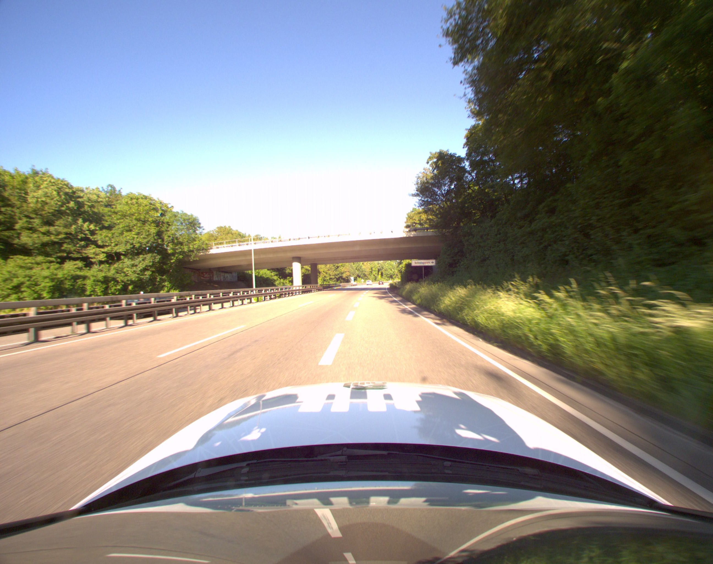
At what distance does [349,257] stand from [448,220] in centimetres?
2405

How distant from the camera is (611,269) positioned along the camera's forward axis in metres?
8.24

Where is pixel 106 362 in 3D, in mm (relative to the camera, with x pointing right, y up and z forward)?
(-5104, -1618, 5336)

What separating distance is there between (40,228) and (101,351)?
34.8 m

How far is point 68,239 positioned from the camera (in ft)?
95.6

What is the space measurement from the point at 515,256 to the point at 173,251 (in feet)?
136

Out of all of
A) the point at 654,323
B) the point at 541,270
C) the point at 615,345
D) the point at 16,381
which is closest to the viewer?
the point at 654,323

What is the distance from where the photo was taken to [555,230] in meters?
11.9

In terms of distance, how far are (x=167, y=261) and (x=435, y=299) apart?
3509 cm

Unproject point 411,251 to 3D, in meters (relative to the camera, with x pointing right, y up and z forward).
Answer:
(6.91, 3.91, 36.86)

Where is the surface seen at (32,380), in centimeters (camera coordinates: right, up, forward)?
(-532, -160, 432)

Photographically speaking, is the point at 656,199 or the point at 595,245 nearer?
the point at 656,199

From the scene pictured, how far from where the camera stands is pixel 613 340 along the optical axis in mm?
3748

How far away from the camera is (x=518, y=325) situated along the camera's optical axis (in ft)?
18.2

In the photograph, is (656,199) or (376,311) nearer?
(656,199)

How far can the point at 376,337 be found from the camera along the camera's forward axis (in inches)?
290

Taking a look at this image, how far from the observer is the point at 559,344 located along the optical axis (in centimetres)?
443

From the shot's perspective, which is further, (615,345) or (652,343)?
(615,345)

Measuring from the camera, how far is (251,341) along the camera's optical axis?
709cm

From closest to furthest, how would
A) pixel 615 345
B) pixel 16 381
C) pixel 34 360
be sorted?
pixel 615 345
pixel 16 381
pixel 34 360

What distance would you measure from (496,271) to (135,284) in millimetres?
37349

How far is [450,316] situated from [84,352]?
10820mm

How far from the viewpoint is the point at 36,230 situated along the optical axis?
27.1 m
